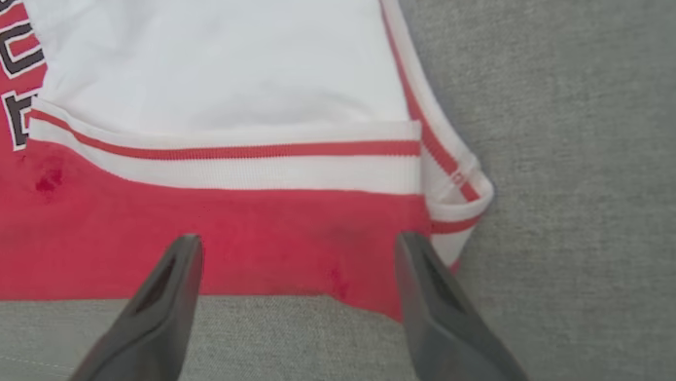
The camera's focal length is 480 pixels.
- So how far is pixel (45, 66) from pixel (356, 373) in centimeters?
- 17.9 cm
- So how far is pixel (182, 136) from pixel (612, 291) in centimeters?
- 12.7 cm
- So how far is pixel (276, 146) from pixel (389, 177) in centimeters?
- 3.7 cm
- Between pixel (612, 291) and pixel (276, 146), what's closest to the camera?
- pixel (612, 291)
